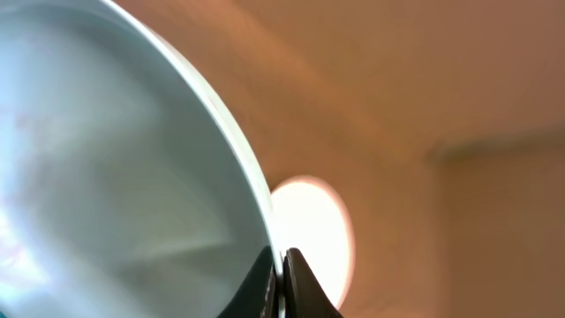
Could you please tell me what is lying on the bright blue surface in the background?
The background is brown, not blue.
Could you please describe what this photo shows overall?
A large, pale grey-green round object, which looks like a plate or shallow dish, fills the left side of this blurry view. A smaller white rounded object sits to its right against a brown background. Two dark gripper tips meet at the bottom edge.
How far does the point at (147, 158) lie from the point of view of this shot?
From where the picture was taken, the point at (147, 158) is about 12.7 centimetres away.
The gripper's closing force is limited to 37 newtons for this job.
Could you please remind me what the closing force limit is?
37 newtons
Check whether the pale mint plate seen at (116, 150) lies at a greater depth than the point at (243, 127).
no
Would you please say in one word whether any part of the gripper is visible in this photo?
Yes
